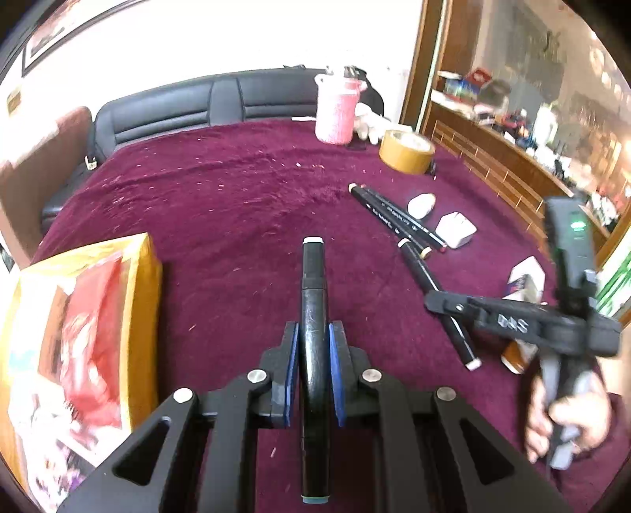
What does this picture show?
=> A black gripper holds a marker above a cloth-covered surface scattered with small items, with a seating area and a mirror in the background.
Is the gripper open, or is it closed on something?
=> Closed on a black marker
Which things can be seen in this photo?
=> There are black markers, a roll of tape, a pink container, a yellow-edged packet, a dark sofa, a purple cloth, a mirror and a hand holding a black device.
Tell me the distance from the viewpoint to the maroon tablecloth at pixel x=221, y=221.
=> Seen from the camera, the maroon tablecloth at pixel x=221, y=221 lies at a depth of 10.6 inches.
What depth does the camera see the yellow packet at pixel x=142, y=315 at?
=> The depth of the yellow packet at pixel x=142, y=315 is 6.1 inches.
